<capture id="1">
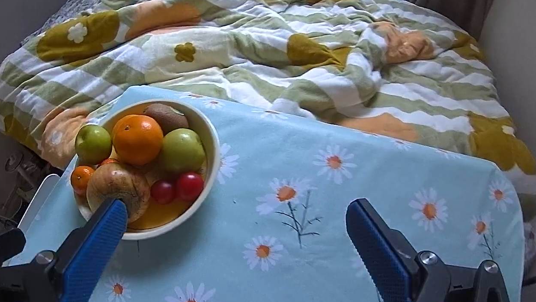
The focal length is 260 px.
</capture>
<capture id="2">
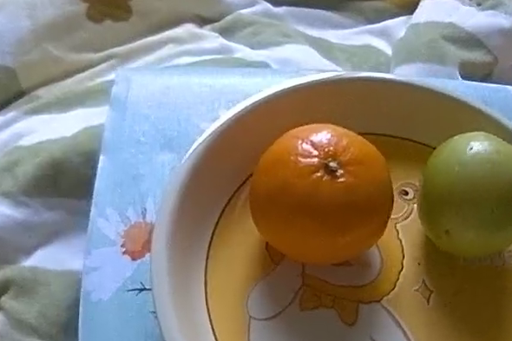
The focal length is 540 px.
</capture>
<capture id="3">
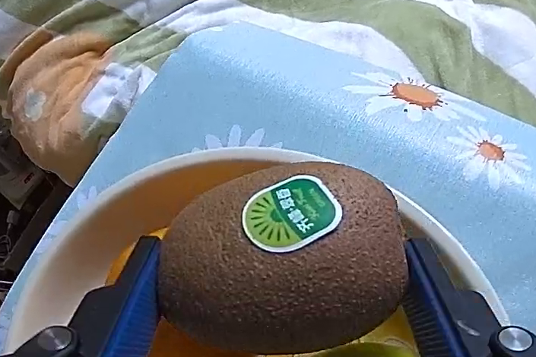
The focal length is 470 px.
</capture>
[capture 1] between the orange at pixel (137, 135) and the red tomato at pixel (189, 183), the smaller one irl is the red tomato.
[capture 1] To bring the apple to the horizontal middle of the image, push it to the right.
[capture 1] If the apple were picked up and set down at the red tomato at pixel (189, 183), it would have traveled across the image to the right.
